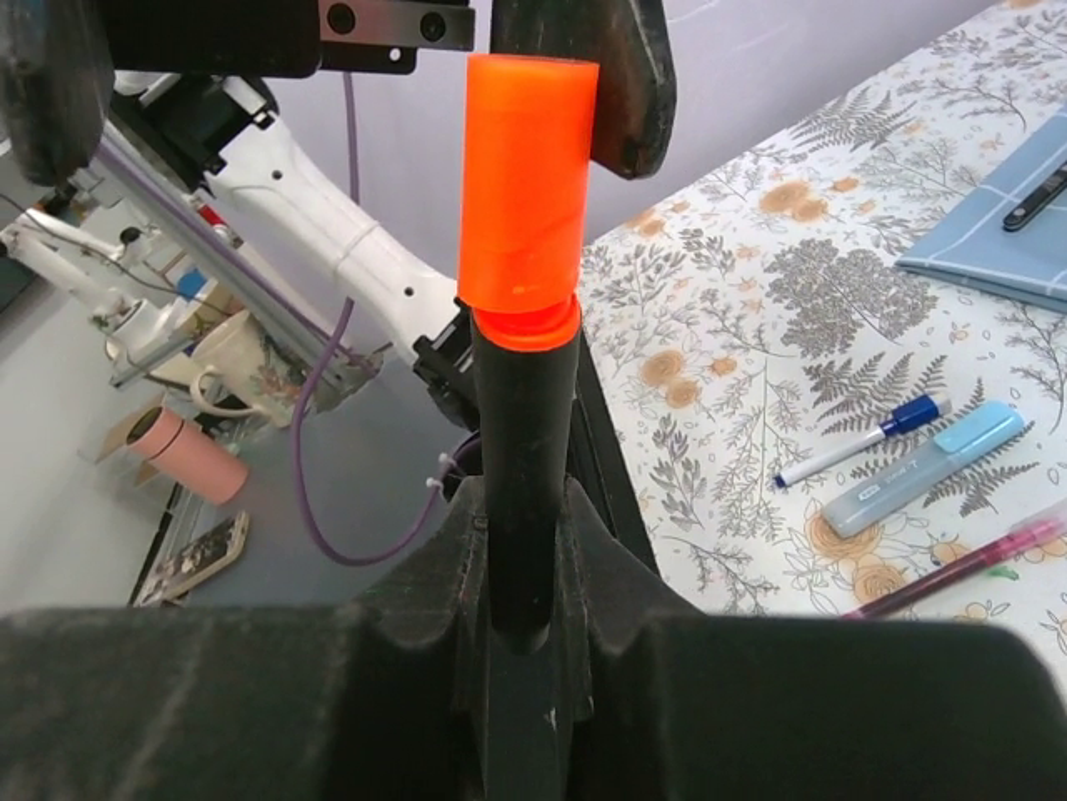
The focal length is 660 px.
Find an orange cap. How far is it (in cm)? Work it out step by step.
Location: (530, 107)
Edge pixels: (512, 343), (533, 59)
Size in the image = sqrt((533 - 512)^2 + (343 - 59)^2) = 285 px
Actual size: about 3.5 cm
Depth = focal length * actual size / size in the image = 660 * 3.5 / 285 = 8.1 cm
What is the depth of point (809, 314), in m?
0.508
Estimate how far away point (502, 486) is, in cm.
10.8
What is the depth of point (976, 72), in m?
0.589
